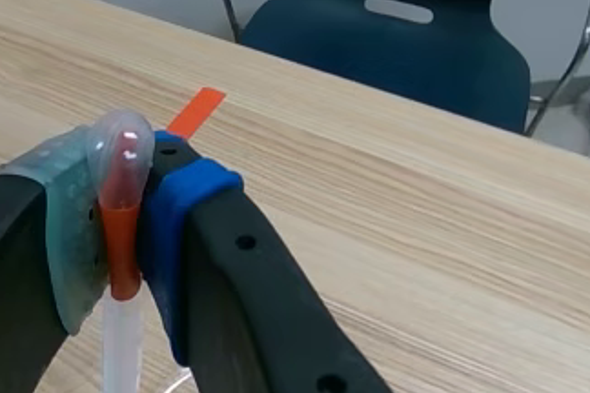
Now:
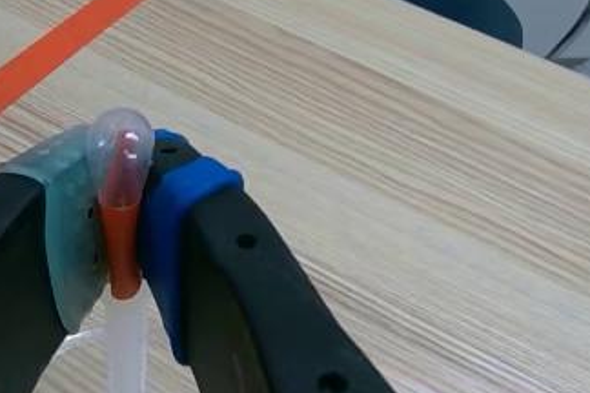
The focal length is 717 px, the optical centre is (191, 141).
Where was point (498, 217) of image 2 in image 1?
[471, 260]
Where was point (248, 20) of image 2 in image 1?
[283, 128]
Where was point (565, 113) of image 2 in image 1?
[524, 174]
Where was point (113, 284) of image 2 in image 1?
on the gripper
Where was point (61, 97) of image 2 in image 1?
hidden
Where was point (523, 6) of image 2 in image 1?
[538, 34]
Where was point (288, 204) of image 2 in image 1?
[322, 266]
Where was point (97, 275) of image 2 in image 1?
on the gripper
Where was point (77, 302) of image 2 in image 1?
on the gripper
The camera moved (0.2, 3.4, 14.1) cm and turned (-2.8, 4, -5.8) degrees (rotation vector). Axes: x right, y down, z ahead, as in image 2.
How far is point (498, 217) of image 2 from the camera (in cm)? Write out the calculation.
Match in image 1: (471, 260)
Lens distortion: small
Without the rotation = (471, 260) rotated by (2.8, -4, 5.8) degrees = (402, 246)
Parallax in x = 402 − 498 = -96 px
Pixels from centre = 402 − 191 = 211 px
Depth = (focal length × move right − pixels from centre × move ahead) / parallax = (717 × 0.2 − 211 × 14.1) / (-96) = (143.4 − 2975.1) / (-96) = -2831.7 / (-96) = 29.5 cm
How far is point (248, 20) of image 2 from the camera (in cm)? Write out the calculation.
Match in image 1: (283, 128)
Lens distortion: small
Without the rotation = (283, 128) rotated by (2.8, -4, 5.8) degrees = (235, 100)
Parallax in y = 100 − 20 = 80 px
Pixels from centre = 100 − 141 = -41 px
Depth = (focal length × move down − pixels from centre × move ahead) / parallax = (717 × 3.4 − (-41) × 14.1) / 80 = (2437.8 − (-578.1)) / 80 = 3015.9 / 80 = 37.7 cm
